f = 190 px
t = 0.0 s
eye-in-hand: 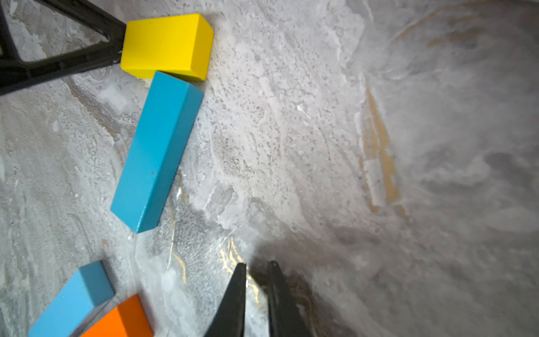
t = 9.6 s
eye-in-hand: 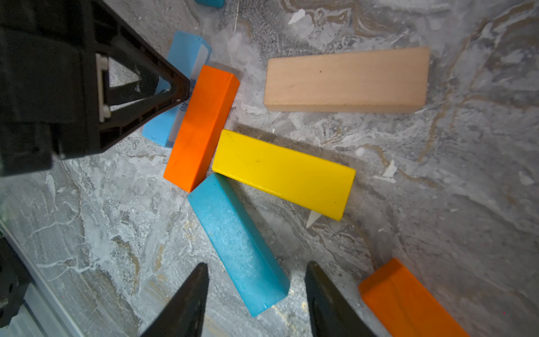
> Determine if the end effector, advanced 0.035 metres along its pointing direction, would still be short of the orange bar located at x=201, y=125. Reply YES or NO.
YES
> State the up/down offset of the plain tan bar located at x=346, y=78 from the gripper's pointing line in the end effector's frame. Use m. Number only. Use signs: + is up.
0.081
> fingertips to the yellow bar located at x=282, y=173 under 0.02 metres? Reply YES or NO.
NO
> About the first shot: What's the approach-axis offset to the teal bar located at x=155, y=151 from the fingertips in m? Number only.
0.038
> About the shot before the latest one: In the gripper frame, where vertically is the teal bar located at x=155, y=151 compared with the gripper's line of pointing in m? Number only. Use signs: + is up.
0.046
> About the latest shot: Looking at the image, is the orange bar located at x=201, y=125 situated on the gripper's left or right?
left
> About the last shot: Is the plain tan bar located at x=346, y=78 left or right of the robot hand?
right
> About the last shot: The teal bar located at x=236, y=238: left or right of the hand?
left
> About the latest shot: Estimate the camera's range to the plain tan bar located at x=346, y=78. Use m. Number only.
0.112
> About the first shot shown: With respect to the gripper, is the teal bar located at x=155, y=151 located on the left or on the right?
left
